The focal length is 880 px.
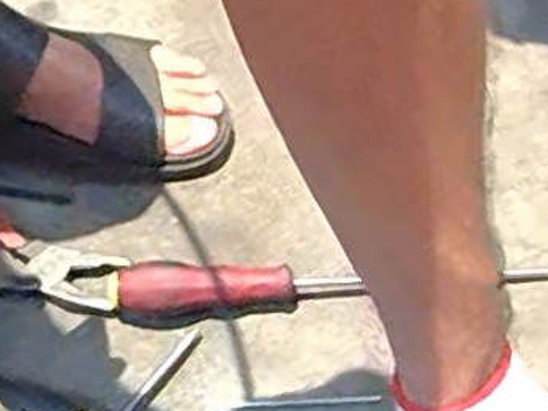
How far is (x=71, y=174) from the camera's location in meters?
0.630

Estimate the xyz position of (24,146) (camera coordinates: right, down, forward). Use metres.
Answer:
(-0.169, -0.039, 0.628)

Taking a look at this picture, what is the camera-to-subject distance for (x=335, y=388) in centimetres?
54.2

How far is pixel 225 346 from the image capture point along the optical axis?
56.0 cm

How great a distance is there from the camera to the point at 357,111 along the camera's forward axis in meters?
0.267

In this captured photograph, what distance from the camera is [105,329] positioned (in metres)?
0.569

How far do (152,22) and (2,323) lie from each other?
10.94 inches

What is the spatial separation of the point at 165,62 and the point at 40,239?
0.156 meters

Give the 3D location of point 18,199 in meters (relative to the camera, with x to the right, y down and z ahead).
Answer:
(-0.173, -0.002, 0.624)

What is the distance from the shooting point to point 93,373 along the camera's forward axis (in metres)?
0.554

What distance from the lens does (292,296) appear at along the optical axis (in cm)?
56.9

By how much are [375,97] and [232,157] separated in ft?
1.297

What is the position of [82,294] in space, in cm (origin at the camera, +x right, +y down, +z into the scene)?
(-12.2, 5.9, 57.8)

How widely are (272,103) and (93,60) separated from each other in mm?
350

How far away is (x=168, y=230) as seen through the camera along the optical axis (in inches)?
24.15

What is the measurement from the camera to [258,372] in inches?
21.63
